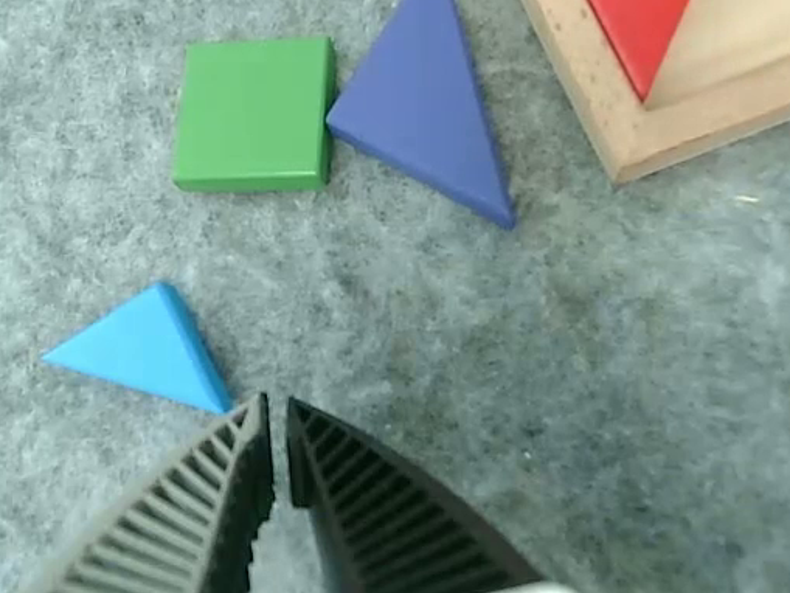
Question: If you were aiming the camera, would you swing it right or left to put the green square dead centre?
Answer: Left

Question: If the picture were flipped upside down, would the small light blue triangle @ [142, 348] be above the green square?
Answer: Yes

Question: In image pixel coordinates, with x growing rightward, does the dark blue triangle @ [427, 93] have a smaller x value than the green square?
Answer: No

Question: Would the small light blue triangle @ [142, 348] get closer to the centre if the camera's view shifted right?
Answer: No

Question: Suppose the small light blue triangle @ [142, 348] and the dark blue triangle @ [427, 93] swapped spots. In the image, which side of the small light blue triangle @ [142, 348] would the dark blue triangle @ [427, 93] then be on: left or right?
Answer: Left

